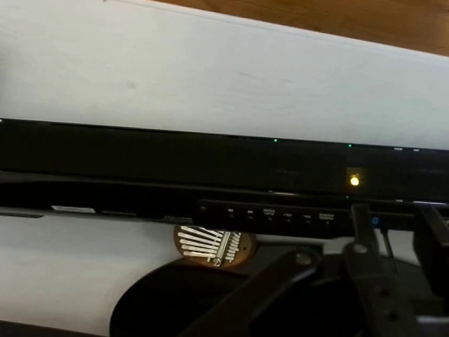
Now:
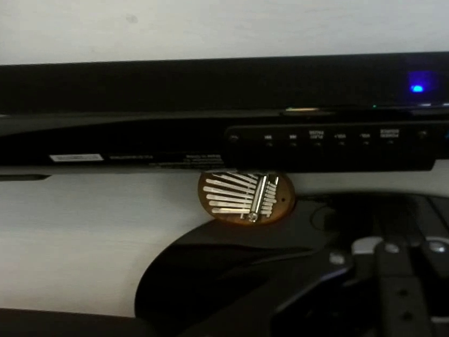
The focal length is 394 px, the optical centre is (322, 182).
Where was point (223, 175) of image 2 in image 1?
[194, 228]
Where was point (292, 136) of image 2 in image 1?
[250, 211]
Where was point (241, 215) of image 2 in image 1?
[208, 258]
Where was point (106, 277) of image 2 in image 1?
[87, 297]
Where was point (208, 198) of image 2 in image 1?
[181, 242]
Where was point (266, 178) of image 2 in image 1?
[230, 232]
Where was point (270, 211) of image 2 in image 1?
[233, 257]
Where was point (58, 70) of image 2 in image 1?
[64, 131]
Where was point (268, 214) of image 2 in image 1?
[230, 259]
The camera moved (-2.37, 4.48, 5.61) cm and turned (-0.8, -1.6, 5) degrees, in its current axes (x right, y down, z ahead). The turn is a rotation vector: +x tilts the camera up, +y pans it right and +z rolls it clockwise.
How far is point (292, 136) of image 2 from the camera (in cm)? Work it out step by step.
In image 1: (250, 211)
Lens distortion: small
Corrected for the turn = (250, 211) rotated by (0.8, 1.6, -5) degrees = (264, 211)
Shift in y = 211 - 136 = 75 px
Pixels from centre = 211 - 182 = 29 px
Depth = (focal length * move down - pixels from centre * move ahead) / shift = (394 * 4.48 - 29 * 5.61) / 75 = (1765.12 - 162.69) / 75 = 1602.43 / 75 = 21.4 cm
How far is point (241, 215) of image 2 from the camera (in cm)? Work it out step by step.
In image 1: (208, 258)
Lens distortion: small
Corrected for the turn = (208, 258) rotated by (0.8, 1.6, -5) degrees = (227, 261)
Shift in y = 261 - 215 = 46 px
Pixels from centre = 261 - 182 = 79 px
Depth = (focal length * move down - pixels from centre * move ahead) / shift = (394 * 4.48 - 79 * 5.61) / 46 = (1765.12 - 443.19) / 46 = 1321.93 / 46 = 28.7 cm
